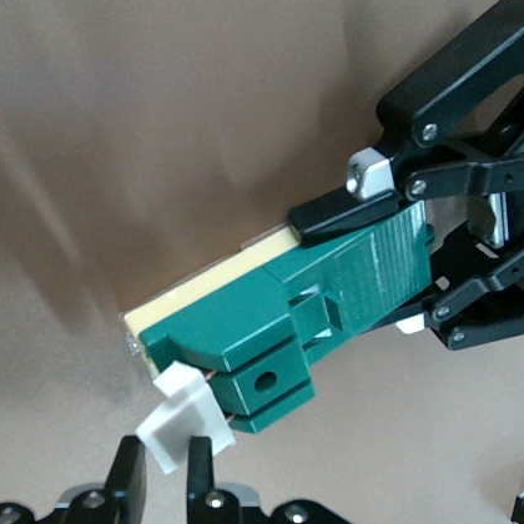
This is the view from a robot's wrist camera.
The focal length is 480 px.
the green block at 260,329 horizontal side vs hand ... right
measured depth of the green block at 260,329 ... 15.5 cm
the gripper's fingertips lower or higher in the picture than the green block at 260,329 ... lower
